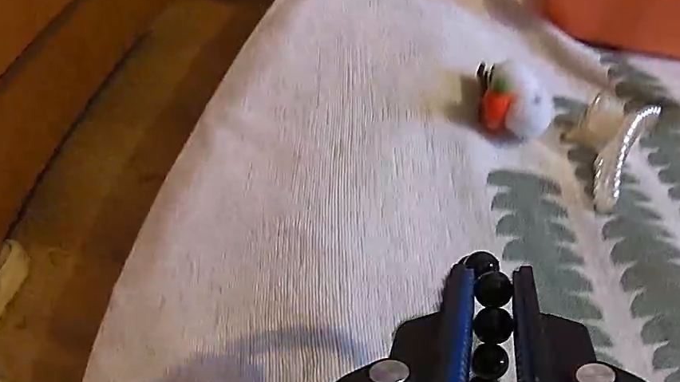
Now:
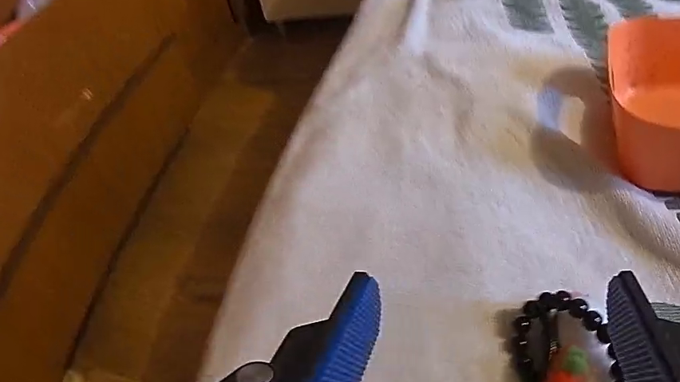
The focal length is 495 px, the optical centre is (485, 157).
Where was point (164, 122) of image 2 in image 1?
[133, 12]
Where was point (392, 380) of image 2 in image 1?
[368, 111]
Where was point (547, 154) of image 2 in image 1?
[495, 3]
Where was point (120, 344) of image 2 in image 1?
[63, 216]
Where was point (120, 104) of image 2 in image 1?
out of view
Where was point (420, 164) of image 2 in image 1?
out of view
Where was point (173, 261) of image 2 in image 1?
[123, 141]
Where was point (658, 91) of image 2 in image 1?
out of view
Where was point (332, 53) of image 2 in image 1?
out of view
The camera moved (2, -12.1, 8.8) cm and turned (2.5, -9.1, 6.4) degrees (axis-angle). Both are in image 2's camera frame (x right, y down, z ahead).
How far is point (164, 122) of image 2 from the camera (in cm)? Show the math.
In image 1: (133, 12)
Lens distortion: too large to triangulate
Estimated depth ≈ 85.3 cm
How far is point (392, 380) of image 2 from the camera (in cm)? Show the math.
In image 1: (368, 111)
Lens distortion: too large to triangulate
Estimated depth ≈ 22.7 cm
